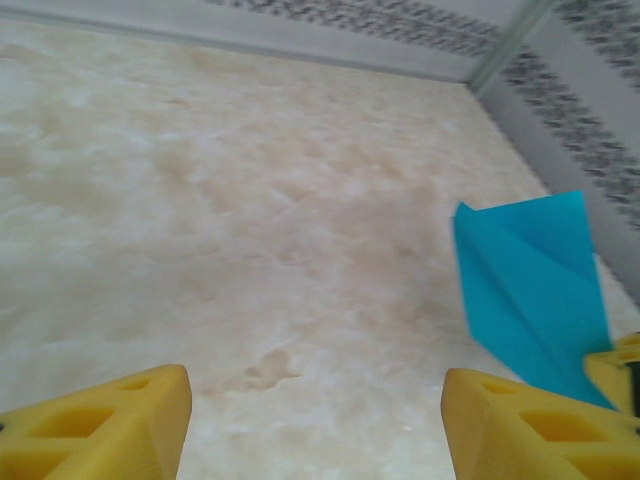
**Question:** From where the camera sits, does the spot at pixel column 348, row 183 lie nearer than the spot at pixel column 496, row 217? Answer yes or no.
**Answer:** no

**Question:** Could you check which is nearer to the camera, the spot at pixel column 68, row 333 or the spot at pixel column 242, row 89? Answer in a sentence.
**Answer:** Looking at the spot at pixel column 68, row 333 and the spot at pixel column 242, row 89, what sits nearer the lens is the spot at pixel column 68, row 333.

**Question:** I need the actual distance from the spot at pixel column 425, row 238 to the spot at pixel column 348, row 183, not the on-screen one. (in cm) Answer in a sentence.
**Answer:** The 3D distance between the spot at pixel column 425, row 238 and the spot at pixel column 348, row 183 comes to 11.6 centimetres.

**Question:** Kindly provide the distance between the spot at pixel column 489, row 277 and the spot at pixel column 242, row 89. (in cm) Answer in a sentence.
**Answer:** As the crow flies, the spot at pixel column 489, row 277 to the spot at pixel column 242, row 89 is 37.6 centimetres.

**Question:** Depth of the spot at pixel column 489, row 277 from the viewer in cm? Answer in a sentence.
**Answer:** The depth at the spot at pixel column 489, row 277 is 29.6 centimetres.

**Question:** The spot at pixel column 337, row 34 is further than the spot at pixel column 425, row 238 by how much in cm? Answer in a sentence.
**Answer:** How much farther the spot at pixel column 337, row 34 is than the spot at pixel column 425, row 238 from the camera: 15.2 centimetres.

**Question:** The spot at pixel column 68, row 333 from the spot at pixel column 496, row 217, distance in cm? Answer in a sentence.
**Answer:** The vector from the spot at pixel column 68, row 333 to the spot at pixel column 496, row 217 has a length of 31.4 centimetres.

